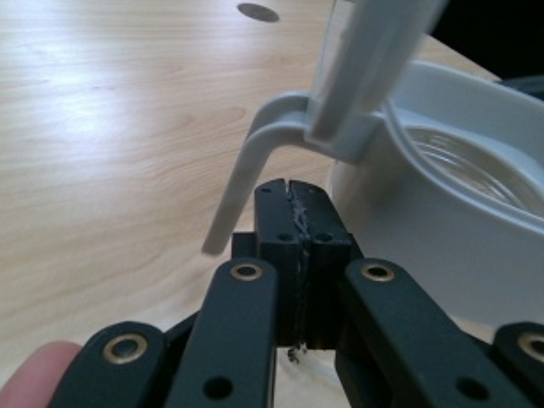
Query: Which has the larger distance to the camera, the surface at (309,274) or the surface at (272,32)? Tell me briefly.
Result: The surface at (272,32).
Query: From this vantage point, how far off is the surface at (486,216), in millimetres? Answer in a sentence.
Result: It's roughly 83 mm from the lens.
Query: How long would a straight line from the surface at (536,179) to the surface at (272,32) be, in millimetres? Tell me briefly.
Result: About 328 mm apart.
